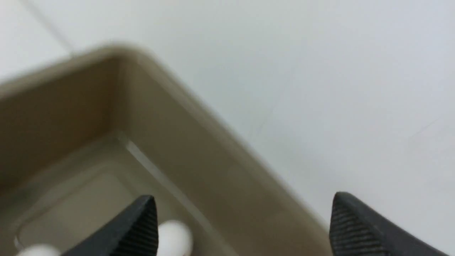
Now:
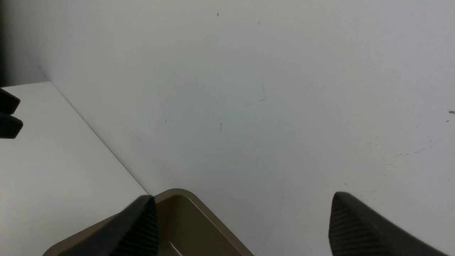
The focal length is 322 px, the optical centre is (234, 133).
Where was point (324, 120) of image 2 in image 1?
out of view
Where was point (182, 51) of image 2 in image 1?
out of view
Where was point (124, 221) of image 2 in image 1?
on the gripper
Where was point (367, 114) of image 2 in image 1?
out of view
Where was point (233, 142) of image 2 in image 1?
out of view
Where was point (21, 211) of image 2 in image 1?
out of view
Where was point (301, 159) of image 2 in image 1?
out of view
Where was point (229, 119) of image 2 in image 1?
out of view
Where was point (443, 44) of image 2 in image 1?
out of view
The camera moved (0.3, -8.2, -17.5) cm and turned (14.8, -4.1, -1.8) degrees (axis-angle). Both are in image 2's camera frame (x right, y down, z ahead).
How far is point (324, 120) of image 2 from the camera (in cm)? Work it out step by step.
Match in image 1: out of view, so can't triangulate
Estimated depth ≈ 34.5 cm
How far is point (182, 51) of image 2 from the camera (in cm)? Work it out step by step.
Match in image 1: out of view, so can't triangulate
Estimated depth ≈ 45.8 cm
